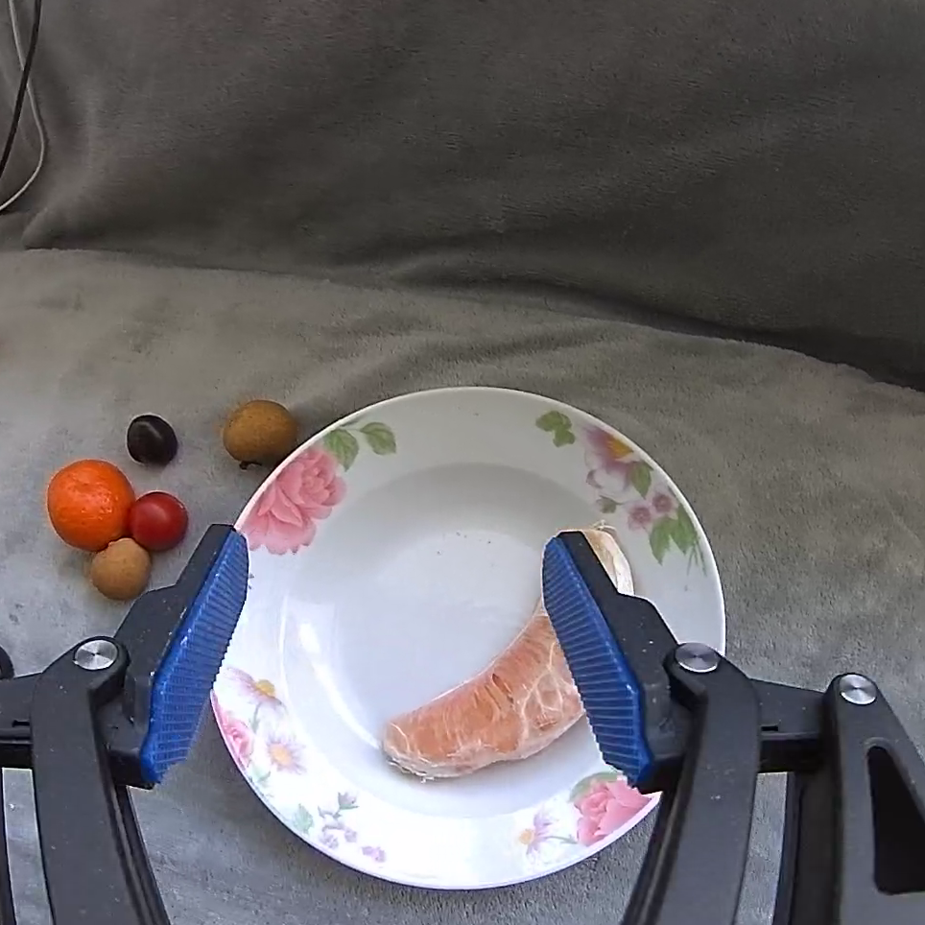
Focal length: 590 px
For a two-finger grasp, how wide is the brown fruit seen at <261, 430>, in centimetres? approx. 3.1cm
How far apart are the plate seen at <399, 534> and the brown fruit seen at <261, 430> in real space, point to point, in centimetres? approx. 6.9cm
